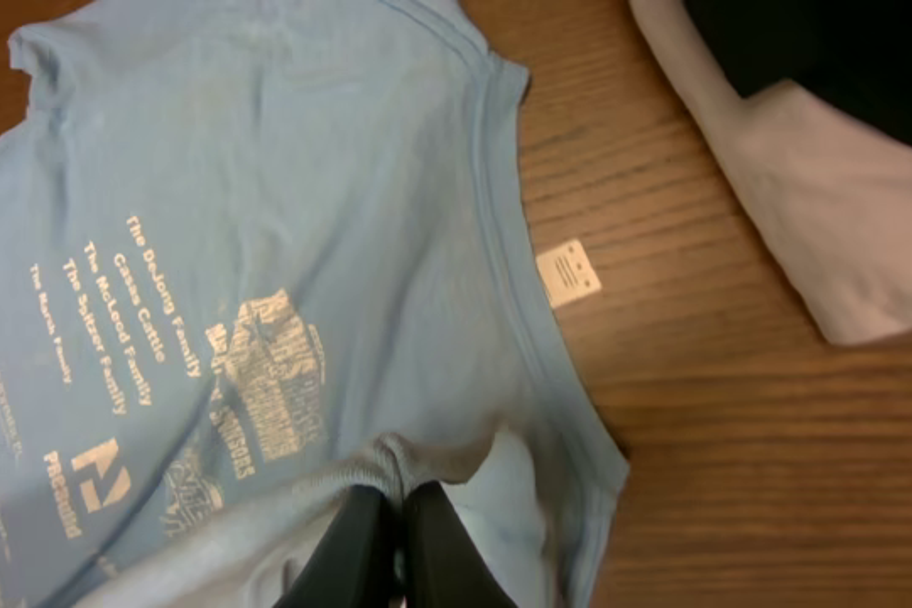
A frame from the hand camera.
Operator: Can you see whether the small white label located at (570, 272) or the cloth located at (233, 222) is farther from the camera? Tell me briefly.
Robot: The cloth is further.
Operator: What's the small white label located at (570, 272)'s width in meters? Tell me briefly.
Robot: I'd say 0.022 m.
